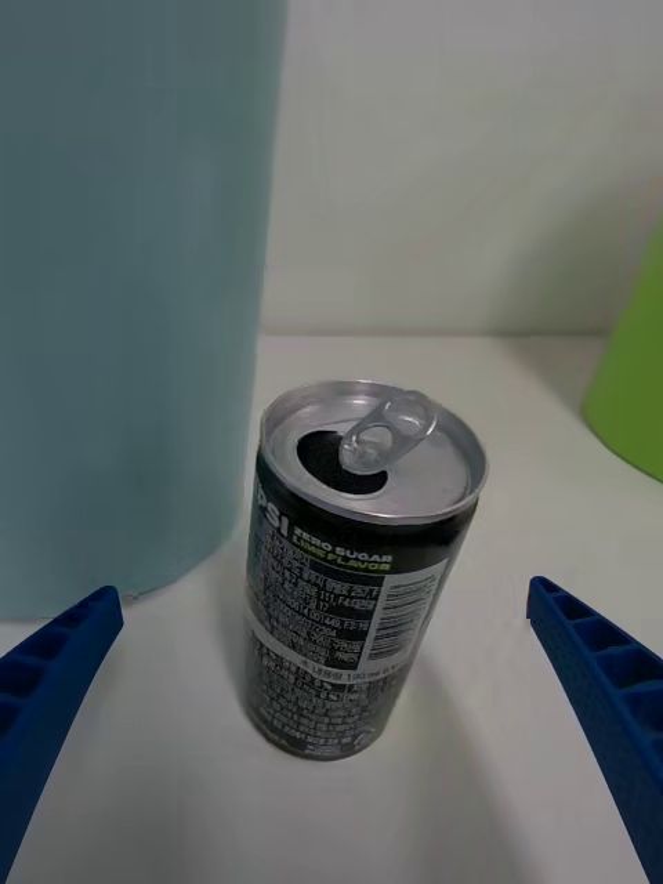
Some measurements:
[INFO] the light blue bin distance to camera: 0.135 m
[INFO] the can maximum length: 0.111 m
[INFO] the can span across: 0.048 m
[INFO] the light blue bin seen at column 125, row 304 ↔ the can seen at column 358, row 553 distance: 0.085 m
